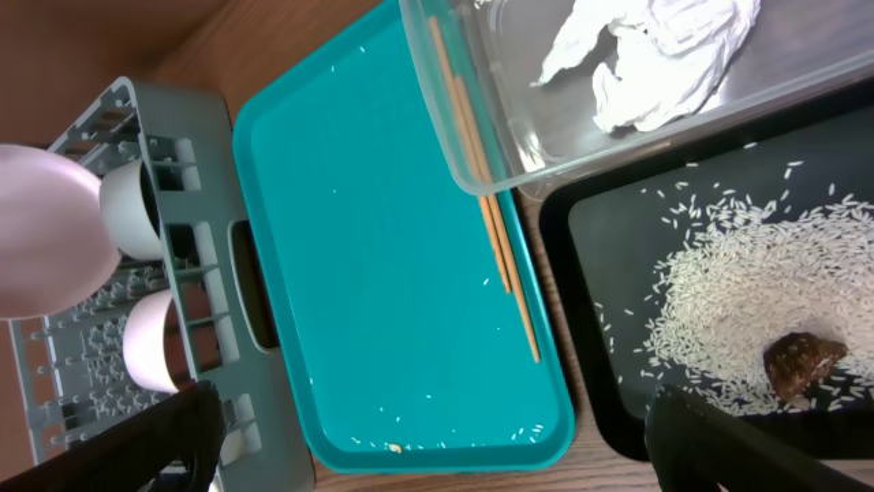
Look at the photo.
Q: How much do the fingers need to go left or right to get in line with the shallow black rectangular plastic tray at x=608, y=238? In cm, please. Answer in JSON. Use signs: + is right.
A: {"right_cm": 13}
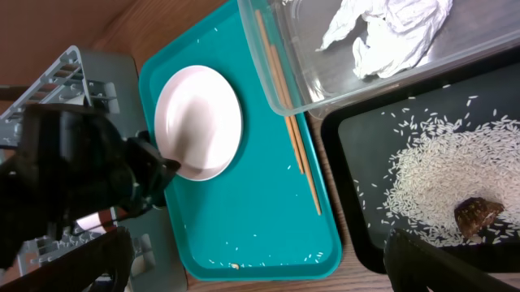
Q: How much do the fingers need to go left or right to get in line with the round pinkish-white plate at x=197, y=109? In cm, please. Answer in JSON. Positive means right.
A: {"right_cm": -10}
